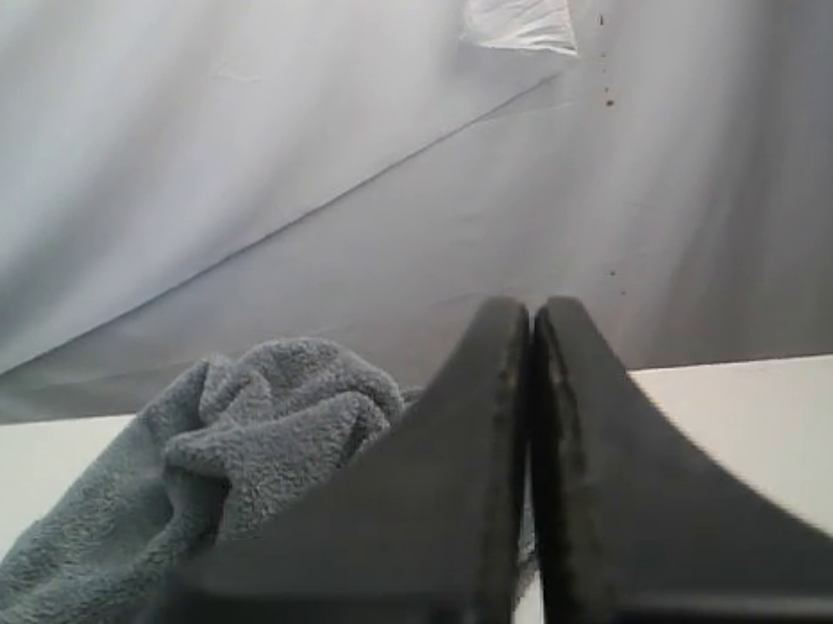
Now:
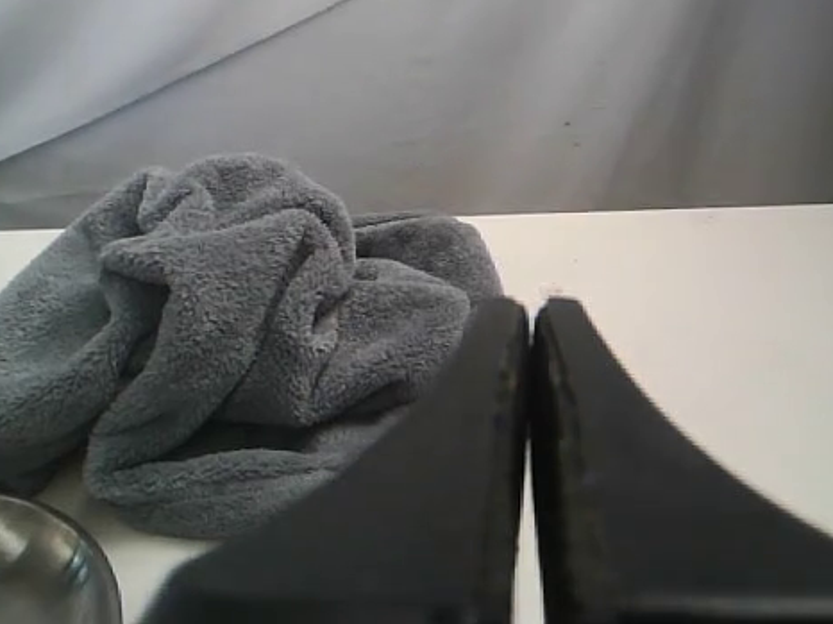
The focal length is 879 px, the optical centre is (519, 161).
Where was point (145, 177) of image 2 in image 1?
[206, 367]
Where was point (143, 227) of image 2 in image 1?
[204, 419]
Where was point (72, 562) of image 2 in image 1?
out of view
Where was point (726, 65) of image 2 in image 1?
[767, 205]
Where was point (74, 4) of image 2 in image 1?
[136, 188]
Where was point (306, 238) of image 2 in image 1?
[360, 422]
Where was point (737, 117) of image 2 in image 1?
[783, 256]
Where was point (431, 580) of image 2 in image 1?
on the gripper
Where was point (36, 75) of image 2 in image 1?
[99, 258]
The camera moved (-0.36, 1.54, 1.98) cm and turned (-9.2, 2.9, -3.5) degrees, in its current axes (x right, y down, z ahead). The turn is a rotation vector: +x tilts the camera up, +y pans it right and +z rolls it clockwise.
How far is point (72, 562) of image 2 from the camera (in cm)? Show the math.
In image 1: out of view, so can't triangulate
Depth ≈ 37.4 cm
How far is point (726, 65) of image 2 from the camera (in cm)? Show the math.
In image 1: (767, 205)
Lens distortion: small
With the camera's turn undone = (767, 205) rotated by (9.2, -2.9, 3.5) degrees = (722, 77)
Disparity in y = 77 − 65 = 12 px
Pixels from centre = 77 − 161 = -84 px
Depth = (focal length × move down − pixels from centre × move ahead) ÷ disparity = (879 × 1.54 − (-84) × 1.98) ÷ 12 = (1353.66 − (-166.32)) ÷ 12 = 1519.98 ÷ 12 = 126.7 cm
